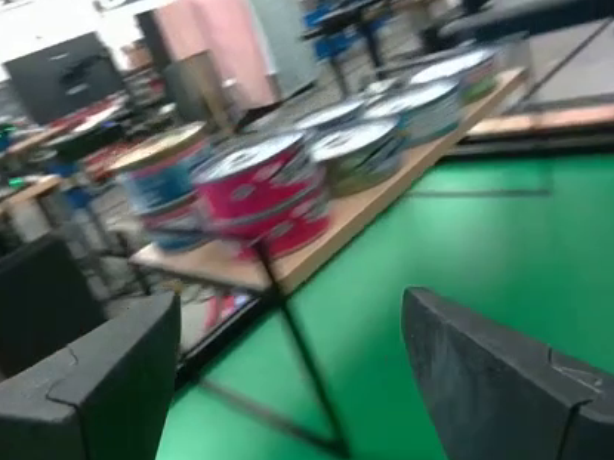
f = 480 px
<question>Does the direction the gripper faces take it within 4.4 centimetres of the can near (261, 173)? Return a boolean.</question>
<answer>True</answer>
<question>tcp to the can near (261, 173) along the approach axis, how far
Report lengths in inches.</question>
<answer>7.7 inches or so.</answer>
